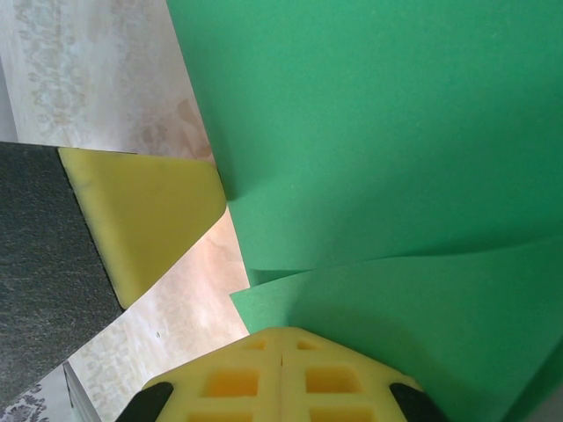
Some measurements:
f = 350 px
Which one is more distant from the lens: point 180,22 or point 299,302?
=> point 180,22
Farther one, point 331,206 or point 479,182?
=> point 331,206
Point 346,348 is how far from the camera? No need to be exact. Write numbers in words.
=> seventy-seven millimetres
